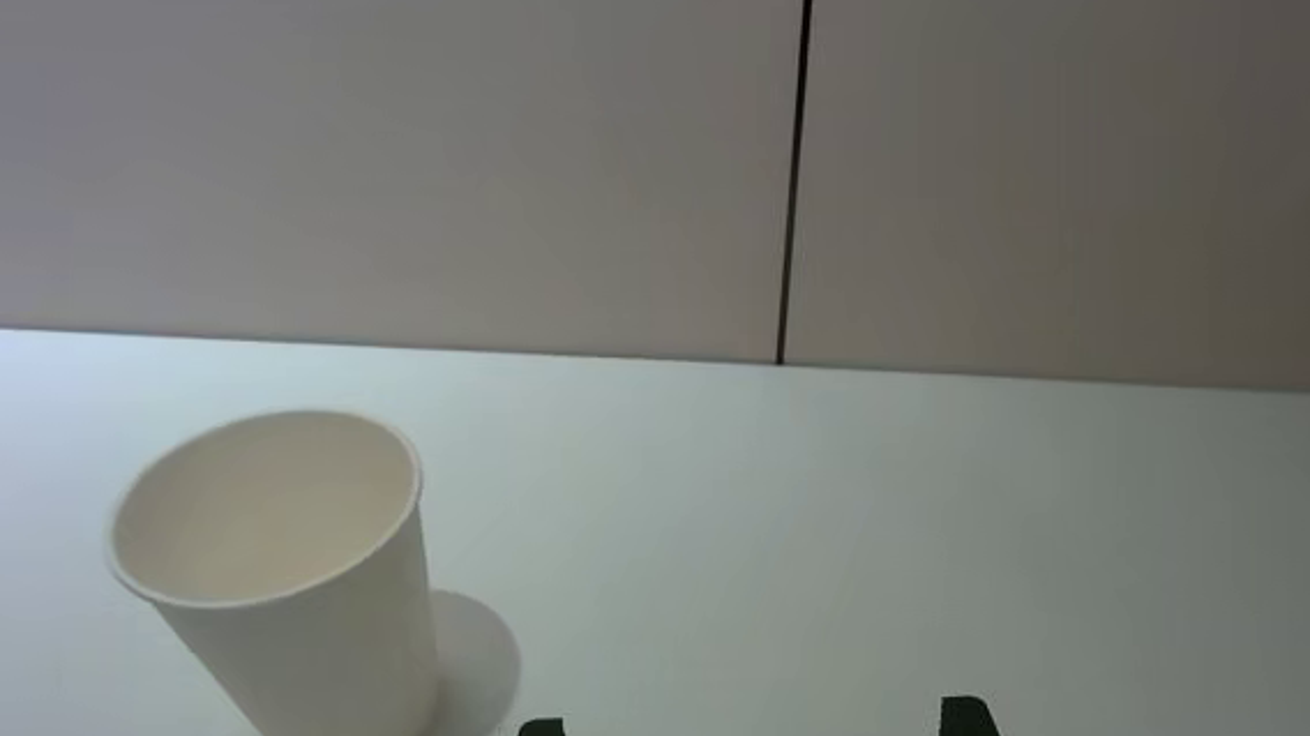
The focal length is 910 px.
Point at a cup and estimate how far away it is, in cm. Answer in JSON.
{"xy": [268, 536], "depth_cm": 31.5}
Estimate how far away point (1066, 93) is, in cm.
41.0
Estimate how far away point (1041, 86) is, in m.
0.408
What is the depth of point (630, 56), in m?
0.415
